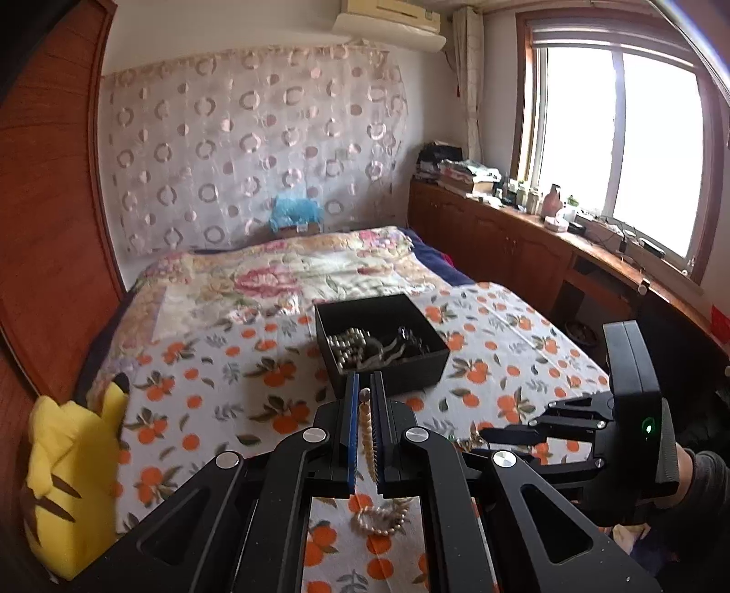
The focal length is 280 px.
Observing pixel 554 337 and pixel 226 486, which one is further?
pixel 554 337

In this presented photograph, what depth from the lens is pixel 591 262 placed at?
41.20 inches

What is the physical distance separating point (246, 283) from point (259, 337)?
794mm

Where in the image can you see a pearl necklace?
(366, 429)

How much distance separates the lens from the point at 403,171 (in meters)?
2.123

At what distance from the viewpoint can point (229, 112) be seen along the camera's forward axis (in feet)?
4.545

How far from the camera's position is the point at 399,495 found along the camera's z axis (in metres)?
0.066

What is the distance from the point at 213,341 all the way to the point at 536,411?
450 mm

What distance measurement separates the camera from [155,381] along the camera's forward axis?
0.949ft

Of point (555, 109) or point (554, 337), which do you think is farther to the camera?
point (555, 109)

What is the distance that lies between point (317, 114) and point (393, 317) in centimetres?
192.0

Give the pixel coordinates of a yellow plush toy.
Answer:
(69, 479)

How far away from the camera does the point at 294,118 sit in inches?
63.11

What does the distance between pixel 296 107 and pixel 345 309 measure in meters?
1.911

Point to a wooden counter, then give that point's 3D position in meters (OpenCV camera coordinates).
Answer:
(548,228), at (0.976, -0.435, 1.218)

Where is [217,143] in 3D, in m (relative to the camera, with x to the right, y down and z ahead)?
(-1.004, -1.140, 1.474)

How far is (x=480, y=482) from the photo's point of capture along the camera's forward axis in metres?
0.060

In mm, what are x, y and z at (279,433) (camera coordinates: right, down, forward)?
(-87, 126, 261)

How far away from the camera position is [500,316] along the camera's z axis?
0.460 metres

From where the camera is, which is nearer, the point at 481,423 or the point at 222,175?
the point at 481,423
